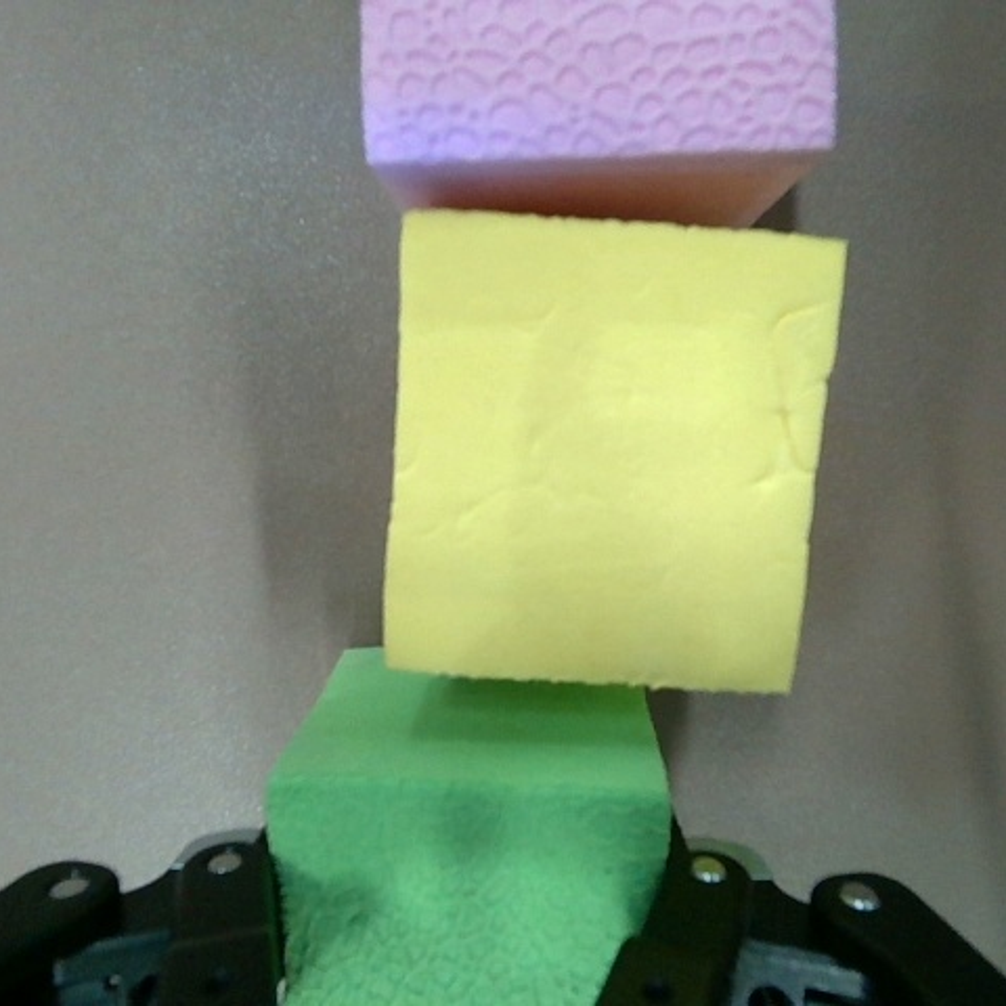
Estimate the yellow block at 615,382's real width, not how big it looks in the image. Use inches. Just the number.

2.2

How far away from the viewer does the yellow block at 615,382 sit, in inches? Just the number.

4.3

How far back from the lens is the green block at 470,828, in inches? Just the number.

4.4

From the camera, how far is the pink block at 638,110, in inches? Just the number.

4.0

